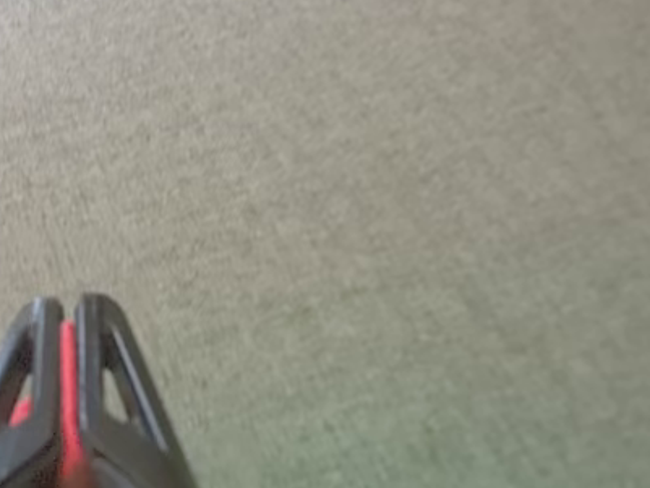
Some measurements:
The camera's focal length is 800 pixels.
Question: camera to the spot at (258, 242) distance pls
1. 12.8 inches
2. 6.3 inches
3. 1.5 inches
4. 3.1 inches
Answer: 2. 6.3 inches

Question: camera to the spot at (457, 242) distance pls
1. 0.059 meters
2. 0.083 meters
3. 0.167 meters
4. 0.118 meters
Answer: 3. 0.167 meters

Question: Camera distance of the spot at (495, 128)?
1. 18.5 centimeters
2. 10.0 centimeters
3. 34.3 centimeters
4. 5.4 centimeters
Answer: 1. 18.5 centimeters

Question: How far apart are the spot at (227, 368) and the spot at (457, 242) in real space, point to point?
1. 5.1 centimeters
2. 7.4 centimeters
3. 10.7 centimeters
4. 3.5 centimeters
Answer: 1. 5.1 centimeters

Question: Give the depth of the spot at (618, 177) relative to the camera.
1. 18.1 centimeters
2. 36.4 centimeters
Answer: 1. 18.1 centimeters

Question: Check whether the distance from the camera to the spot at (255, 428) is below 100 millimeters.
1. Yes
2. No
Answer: 2. No

